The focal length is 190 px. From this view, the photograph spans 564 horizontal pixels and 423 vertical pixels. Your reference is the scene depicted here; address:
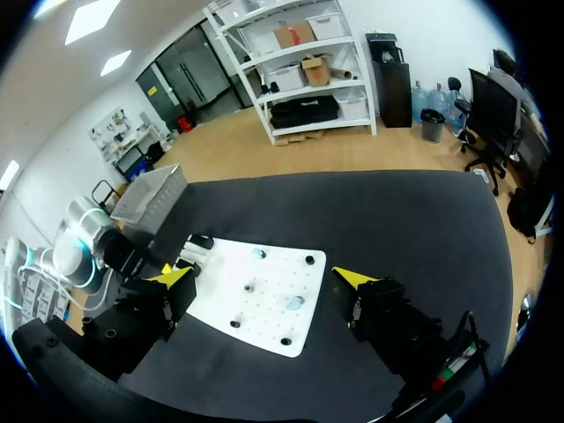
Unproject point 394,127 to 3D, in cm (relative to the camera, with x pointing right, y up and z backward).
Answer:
(130.9, 82.9, -152.0)

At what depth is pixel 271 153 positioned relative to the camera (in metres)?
1.949

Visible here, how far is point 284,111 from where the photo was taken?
1810mm

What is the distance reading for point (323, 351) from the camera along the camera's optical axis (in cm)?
17.3

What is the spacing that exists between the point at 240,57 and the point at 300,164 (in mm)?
2372

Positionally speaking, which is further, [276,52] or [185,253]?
[276,52]

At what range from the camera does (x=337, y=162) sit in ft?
4.925

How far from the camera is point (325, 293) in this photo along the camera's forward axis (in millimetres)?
227

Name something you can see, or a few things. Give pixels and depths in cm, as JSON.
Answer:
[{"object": "board", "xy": [265, 300], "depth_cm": 24.6}]

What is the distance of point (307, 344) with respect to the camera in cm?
18.7

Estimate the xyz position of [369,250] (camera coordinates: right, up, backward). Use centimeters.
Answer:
(14.5, -6.5, -23.9)

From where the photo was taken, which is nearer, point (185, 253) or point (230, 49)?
point (185, 253)

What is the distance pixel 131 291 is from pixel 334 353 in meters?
0.228

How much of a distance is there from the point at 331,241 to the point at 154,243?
45.6 centimetres

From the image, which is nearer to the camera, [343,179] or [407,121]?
[343,179]

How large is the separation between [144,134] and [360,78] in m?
4.211

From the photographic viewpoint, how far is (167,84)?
3.107m

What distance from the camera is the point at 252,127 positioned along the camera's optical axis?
2.658 metres
